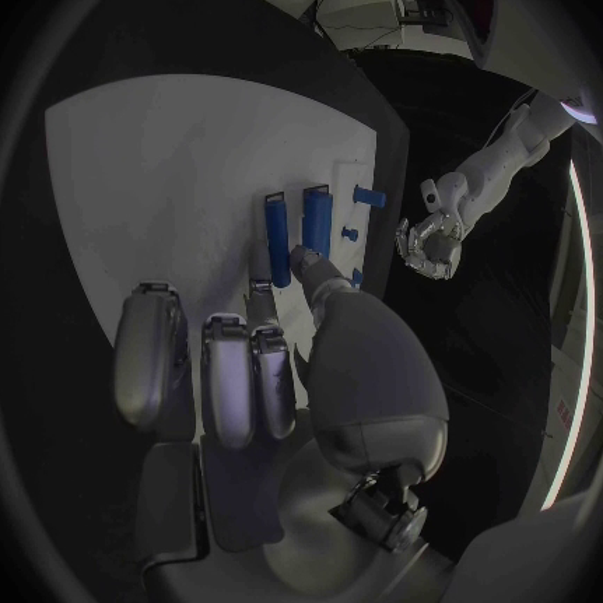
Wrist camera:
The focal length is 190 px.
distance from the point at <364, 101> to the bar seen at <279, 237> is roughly 25.1 cm
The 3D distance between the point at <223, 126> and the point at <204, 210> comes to 4.5 cm.
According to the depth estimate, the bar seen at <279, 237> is 13.0 cm from the camera.
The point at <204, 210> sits 10.1 cm from the camera.
